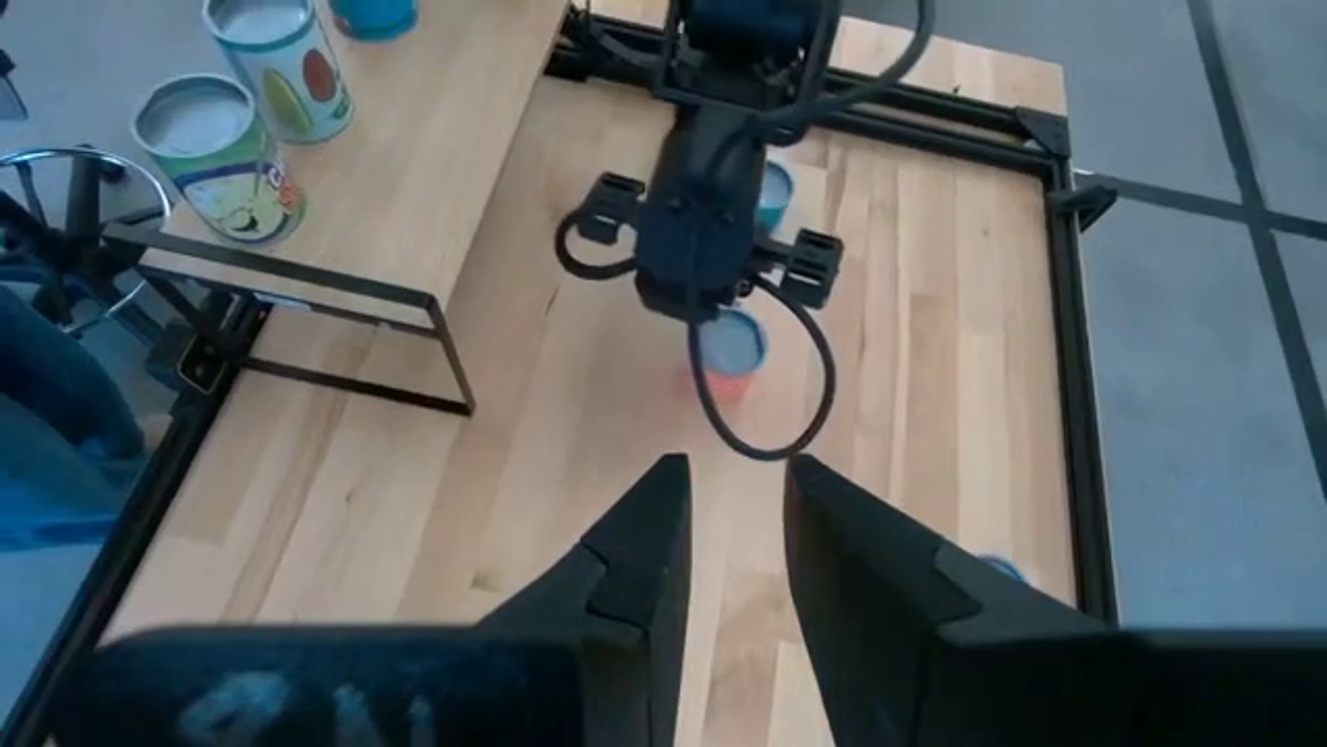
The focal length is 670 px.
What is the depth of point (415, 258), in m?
0.45
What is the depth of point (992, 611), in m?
0.06
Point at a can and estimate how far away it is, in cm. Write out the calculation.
Position in the image: (200, 133)
Edge pixels: (184, 194), (262, 125)
Size in the image = √((262 - 184)² + (194 - 125)²) = 104 px
Physical size ≈ 6.0 cm
Depth = focal length × physical size / size in the image = 670 × 6.0 / 104 = 38.7 cm
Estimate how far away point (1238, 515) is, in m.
1.54
